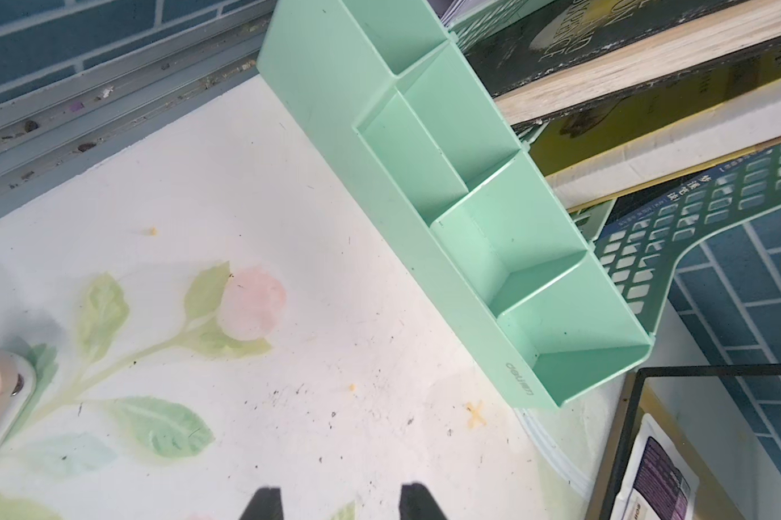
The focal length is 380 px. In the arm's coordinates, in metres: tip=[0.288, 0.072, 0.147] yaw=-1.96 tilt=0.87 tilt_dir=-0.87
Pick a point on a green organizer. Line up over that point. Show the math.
Green organizer: pixel (365, 69)
Going straight down, the gripper lands at: (219, 433)
Error right in the image ≈ 0.049 m
Error up in the image ≈ 0.189 m
Image right, in the arm's axes = (cos(yaw), sin(yaw)) = (cos(-1.96), sin(-1.96)) = (-0.379, -0.925)
Image up, in the arm's axes = (-sin(yaw), cos(yaw)) = (0.925, -0.379)
Move = error right × image right + error up × image up = 0.049 × (-0.379, -0.925) + 0.189 × (0.925, -0.379) = (0.156, -0.117) m
New position = tip + move = (0.288, 0.072) + (0.156, -0.117) = (0.444, -0.045) m
Distance to move = √(0.156² + (-0.117)²) = 0.195 m
Lined up already (within 0.02 m)? 0.195 ≥ 0.02, so no
